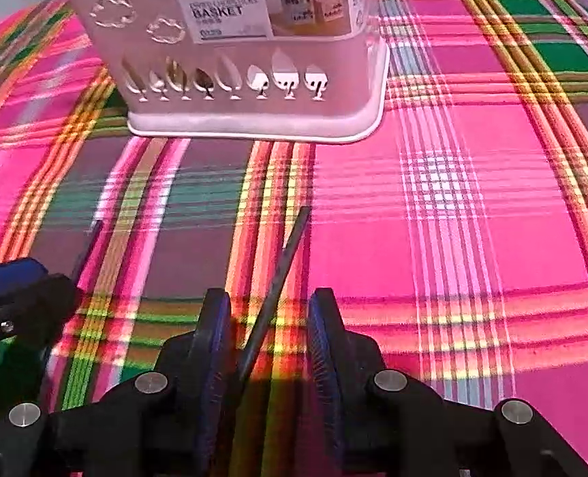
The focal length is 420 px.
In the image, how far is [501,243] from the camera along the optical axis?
0.485ft

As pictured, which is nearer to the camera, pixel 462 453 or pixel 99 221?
pixel 462 453

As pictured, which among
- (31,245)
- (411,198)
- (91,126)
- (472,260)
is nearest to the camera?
(472,260)

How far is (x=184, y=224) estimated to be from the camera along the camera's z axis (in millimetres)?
179

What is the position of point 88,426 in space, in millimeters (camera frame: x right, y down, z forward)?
(-39, 38, 70)

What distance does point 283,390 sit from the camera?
13.3cm

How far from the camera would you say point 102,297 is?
6.45 inches

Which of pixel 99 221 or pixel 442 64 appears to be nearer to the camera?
pixel 99 221

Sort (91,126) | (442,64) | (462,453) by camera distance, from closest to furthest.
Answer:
(462,453) → (442,64) → (91,126)

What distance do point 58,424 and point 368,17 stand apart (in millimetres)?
185

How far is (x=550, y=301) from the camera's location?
0.131 meters

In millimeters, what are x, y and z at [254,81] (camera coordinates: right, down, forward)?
(-18, -71, 181)

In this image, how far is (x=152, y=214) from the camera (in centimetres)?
18.5

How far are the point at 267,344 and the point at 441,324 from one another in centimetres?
6.0

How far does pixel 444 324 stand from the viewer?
136 mm

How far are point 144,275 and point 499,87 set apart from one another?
0.201 meters

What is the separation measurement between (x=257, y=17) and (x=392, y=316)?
0.410ft

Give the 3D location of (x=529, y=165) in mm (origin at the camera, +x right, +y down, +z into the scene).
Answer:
(107, -30, 165)

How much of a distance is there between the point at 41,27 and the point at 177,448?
514mm

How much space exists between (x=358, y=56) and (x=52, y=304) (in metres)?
0.163

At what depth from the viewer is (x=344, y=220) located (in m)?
0.167

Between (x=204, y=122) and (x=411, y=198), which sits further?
(x=204, y=122)

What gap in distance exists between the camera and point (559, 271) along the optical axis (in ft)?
0.447
